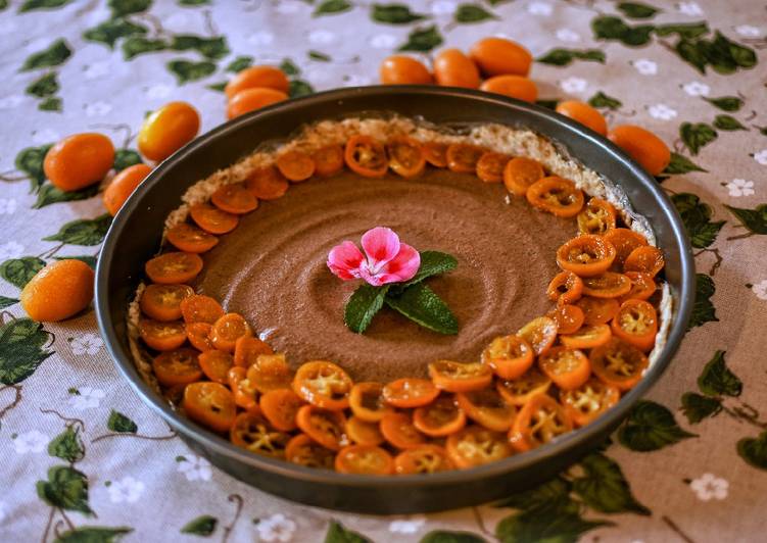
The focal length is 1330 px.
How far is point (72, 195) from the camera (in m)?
0.630
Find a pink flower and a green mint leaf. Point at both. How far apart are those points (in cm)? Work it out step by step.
Pink flower: at (375, 258), depth ≈ 55.3 cm
Green mint leaf: at (425, 308), depth ≈ 53.5 cm
Gap in the image plane ≈ 2.9 cm
Depth gap = 55.3 - 53.5 = 1.8 cm
Straight-line distance = √(gap in the image plane² + depth gap²) = √(2.9² + 1.8²) = 3.4 cm
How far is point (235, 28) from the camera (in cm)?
74.7
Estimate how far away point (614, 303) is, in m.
0.533
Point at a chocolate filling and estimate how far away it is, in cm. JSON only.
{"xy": [424, 221], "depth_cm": 58.5}
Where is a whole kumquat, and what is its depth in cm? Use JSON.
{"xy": [79, 161], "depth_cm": 62.0}
